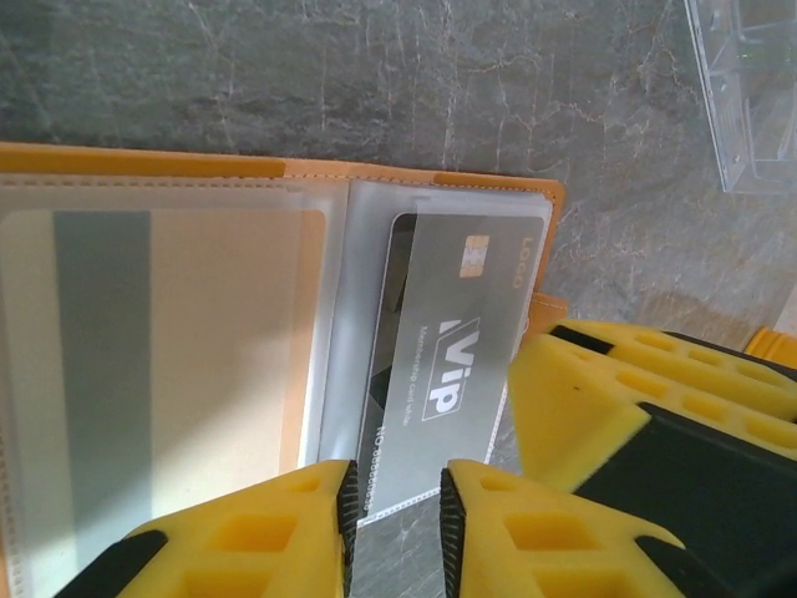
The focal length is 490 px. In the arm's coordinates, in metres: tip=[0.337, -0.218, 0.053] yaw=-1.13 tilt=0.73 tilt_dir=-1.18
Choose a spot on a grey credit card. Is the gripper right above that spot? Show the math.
Grey credit card: at (461, 273)
Where the gripper would land: (315, 408)
Gap right in the image ≈ 0.044 m
Gap up in the image ≈ 0.021 m
Image right, in the arm's axes = (cos(yaw), sin(yaw)) = (cos(-1.13), sin(-1.13)) = (0.427, -0.904)
Image up, in the arm's axes = (-sin(yaw), cos(yaw)) = (0.904, 0.427)
Move = gap right · image right + gap up · image up = 0.044 · (0.427, -0.904) + 0.021 · (0.904, 0.427) = (0.038, -0.031) m
New position = tip + move = (0.337, -0.218) + (0.038, -0.031) = (0.375, -0.249) m
Length of the move = √(0.038² + (-0.031)²) = 0.049 m
Lined up (within 0.02 m)? 0.049 ≥ 0.02, so no
